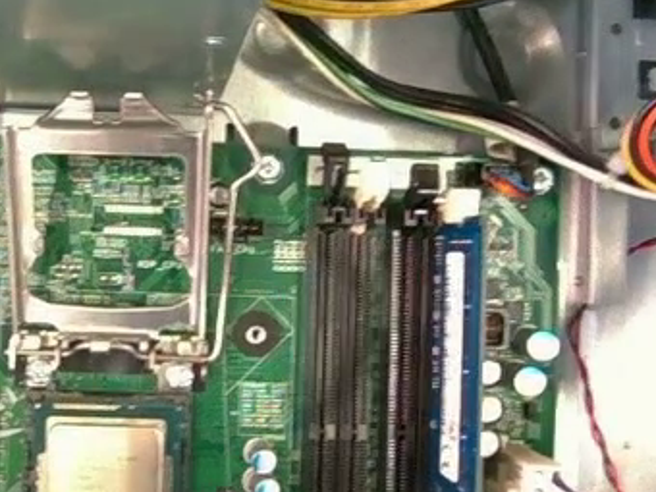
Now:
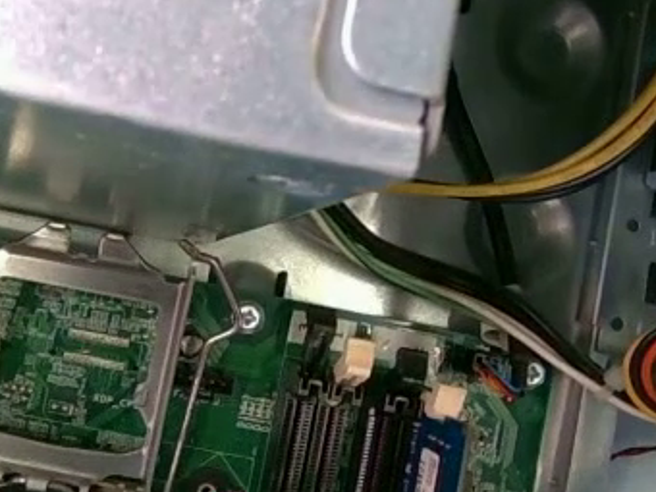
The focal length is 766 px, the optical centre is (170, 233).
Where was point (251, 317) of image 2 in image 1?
[271, 167]
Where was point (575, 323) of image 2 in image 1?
[577, 131]
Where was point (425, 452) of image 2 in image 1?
[450, 255]
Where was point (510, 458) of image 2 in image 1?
[532, 260]
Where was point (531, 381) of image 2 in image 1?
[540, 185]
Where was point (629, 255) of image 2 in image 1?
[618, 58]
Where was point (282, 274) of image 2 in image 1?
[294, 129]
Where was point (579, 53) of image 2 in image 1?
out of view
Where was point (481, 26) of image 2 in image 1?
out of view
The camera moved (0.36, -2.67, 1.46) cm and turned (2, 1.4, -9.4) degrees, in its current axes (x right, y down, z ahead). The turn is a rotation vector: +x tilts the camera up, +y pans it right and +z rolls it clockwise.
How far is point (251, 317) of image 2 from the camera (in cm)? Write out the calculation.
In image 1: (271, 167)
Lens distortion: small
Without the rotation = (271, 167) rotated by (-2, -1.4, 9.4) degrees = (259, 210)
Disparity in y = 210 - 317 = -107 px
Pixels from centre = 210 - 233 = -23 px
Depth = (focal length * move down - pixels from centre * move ahead) / disparity = (766 * (-2.67) - (-23) * 1.46) / (-107) = (-2045.22 - (-33.58)) / (-107) = -2011.64 / (-107) = 18.8 cm
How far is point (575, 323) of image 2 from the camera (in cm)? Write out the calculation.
In image 1: (577, 131)
Lens distortion: small
Without the rotation = (577, 131) rotated by (-2, -1.4, 9.4) degrees = (561, 224)
Disparity in y = 224 - 323 = -99 px
Pixels from centre = 224 - 233 = -9 px
Depth = (focal length * move down - pixels from centre * move ahead) / disparity = (766 * (-2.67) - (-9) * 1.46) / (-99) = (-2045.22 - (-13.14)) / (-99) = -2032.08 / (-99) = 20.5 cm
